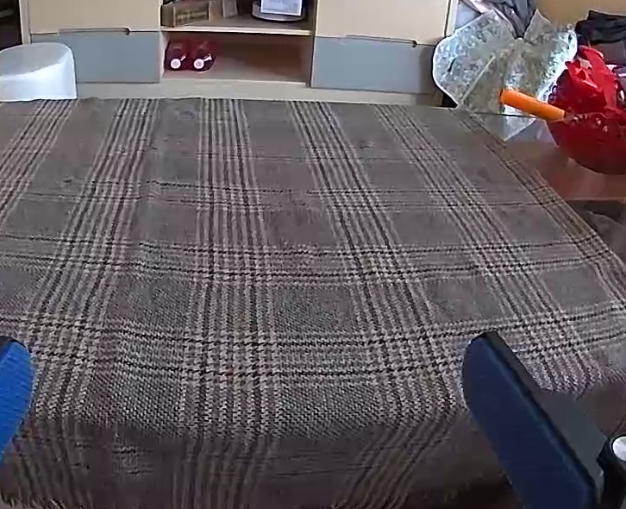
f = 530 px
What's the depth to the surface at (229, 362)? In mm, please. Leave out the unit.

345

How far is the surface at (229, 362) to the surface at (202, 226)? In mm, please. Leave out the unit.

161

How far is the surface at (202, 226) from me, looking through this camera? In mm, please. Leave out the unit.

466

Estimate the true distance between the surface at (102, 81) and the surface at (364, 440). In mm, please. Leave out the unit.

1631

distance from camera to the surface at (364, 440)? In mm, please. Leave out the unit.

332

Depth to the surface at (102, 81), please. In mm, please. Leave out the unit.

1611

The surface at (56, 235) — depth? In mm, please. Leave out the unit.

427

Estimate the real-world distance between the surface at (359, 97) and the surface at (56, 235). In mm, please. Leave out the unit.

1500

